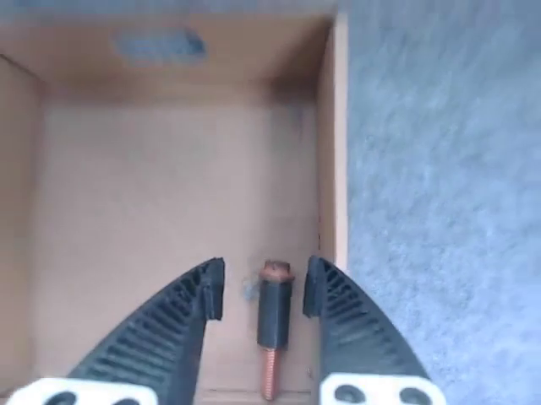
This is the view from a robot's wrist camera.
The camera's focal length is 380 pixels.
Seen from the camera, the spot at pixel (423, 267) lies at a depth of 22.1 cm.
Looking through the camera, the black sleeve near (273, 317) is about 21.1 cm away.
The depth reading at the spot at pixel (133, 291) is 23.6 cm.
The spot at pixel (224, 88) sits 23.5 cm from the camera.
